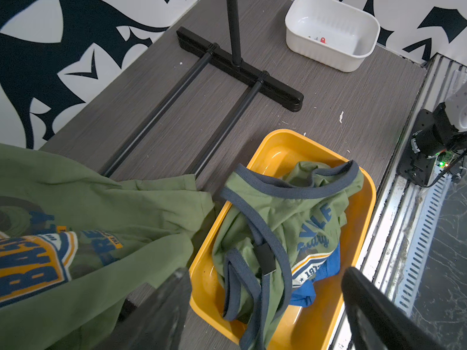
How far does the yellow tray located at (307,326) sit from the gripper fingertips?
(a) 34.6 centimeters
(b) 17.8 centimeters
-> a
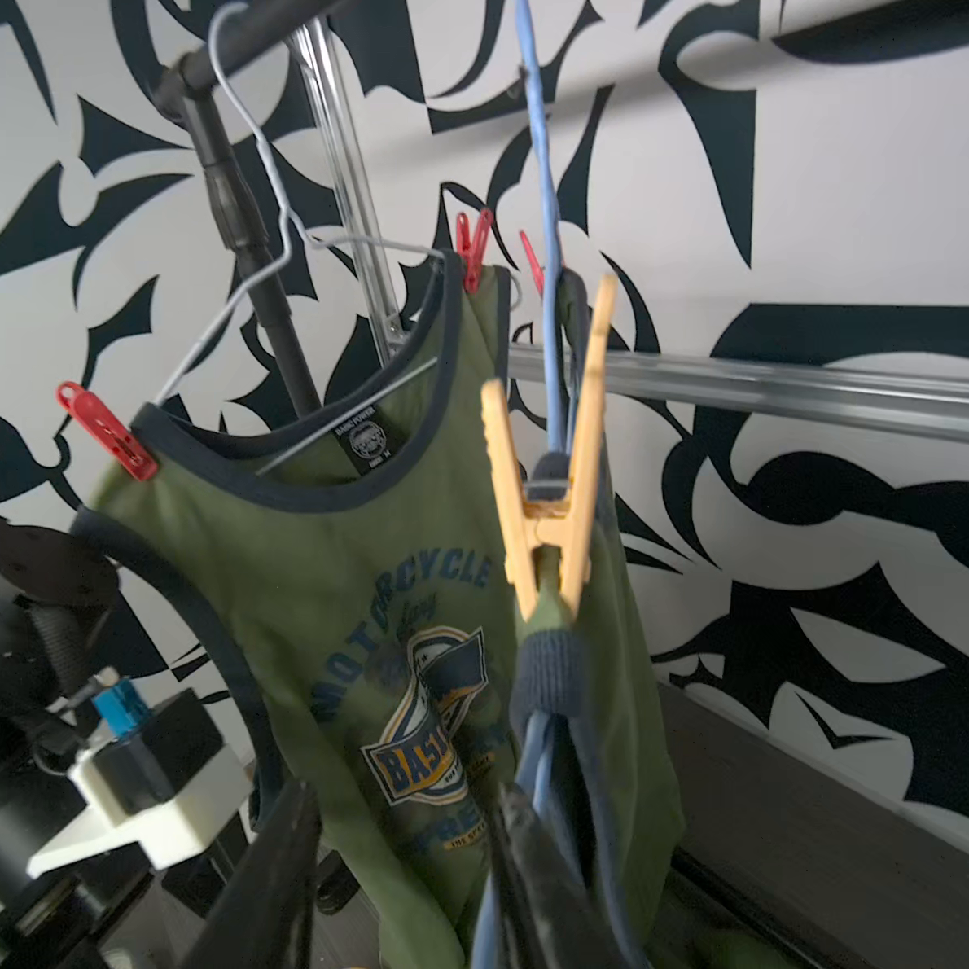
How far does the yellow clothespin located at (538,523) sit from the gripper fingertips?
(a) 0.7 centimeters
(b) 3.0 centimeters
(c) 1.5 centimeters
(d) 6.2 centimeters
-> d
